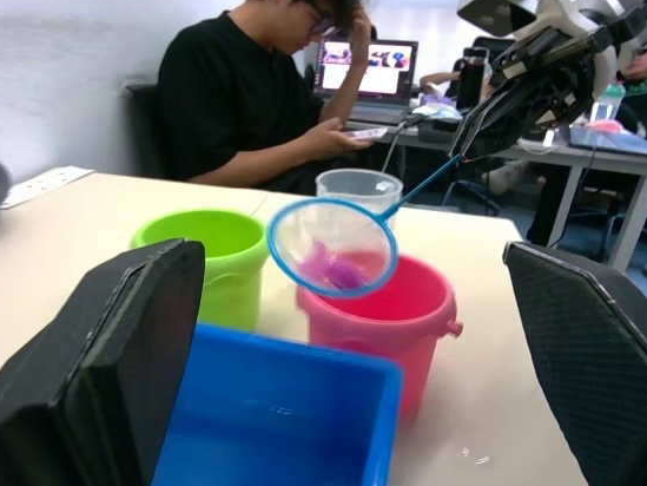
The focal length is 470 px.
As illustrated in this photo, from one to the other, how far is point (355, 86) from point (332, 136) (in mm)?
205

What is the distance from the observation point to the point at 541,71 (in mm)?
290

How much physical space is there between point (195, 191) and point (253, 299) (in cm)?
46.3

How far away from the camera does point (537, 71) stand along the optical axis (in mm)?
292

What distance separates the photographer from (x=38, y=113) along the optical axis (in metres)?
0.829

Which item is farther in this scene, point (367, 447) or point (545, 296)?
point (367, 447)

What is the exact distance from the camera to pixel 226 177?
3.285 feet

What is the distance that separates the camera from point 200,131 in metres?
0.948

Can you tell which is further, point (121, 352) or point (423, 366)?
point (423, 366)

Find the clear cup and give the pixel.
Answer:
(360, 189)

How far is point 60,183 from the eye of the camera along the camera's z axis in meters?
0.790

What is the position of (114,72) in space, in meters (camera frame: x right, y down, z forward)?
(-0.458, -0.374, 1.013)

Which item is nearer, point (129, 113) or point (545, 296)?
point (545, 296)

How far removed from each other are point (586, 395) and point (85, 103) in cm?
106.3

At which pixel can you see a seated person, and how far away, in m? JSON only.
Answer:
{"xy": [255, 94], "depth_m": 0.985}

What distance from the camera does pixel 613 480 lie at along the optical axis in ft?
0.218

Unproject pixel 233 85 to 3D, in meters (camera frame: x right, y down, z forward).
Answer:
(-0.189, -0.330, 0.964)

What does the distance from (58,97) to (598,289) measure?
100.7 centimetres

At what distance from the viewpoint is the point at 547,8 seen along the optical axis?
28.0 cm
